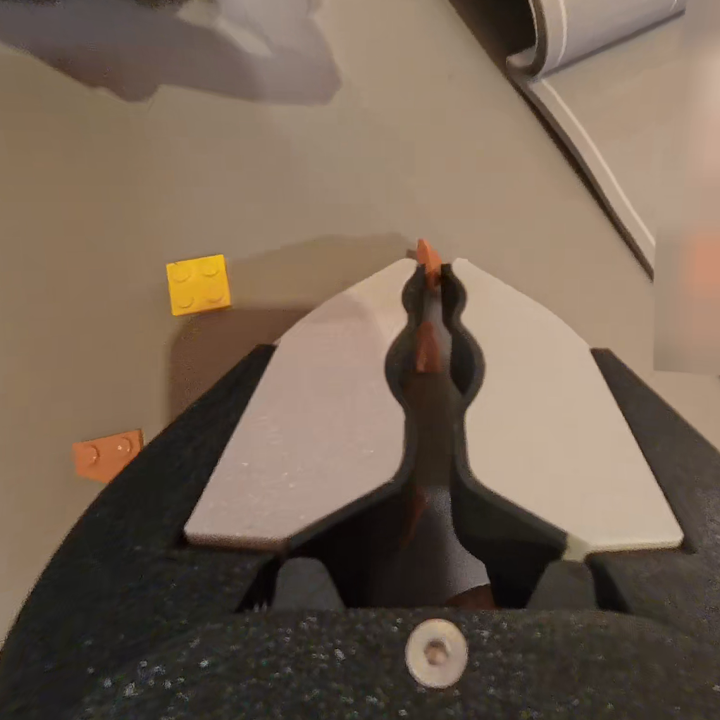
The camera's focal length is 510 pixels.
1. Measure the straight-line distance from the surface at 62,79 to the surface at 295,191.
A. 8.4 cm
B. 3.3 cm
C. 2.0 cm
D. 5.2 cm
A
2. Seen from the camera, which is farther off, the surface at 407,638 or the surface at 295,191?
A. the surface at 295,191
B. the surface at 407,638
A
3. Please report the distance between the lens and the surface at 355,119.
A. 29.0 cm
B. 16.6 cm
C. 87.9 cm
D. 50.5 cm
B
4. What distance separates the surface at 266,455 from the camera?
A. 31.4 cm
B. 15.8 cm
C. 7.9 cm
C
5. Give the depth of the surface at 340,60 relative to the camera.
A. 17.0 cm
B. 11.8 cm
A
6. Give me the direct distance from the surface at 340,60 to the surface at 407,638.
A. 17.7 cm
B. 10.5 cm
A
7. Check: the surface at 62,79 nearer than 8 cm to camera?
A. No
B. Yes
A
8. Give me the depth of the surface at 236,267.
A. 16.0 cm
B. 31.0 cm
A
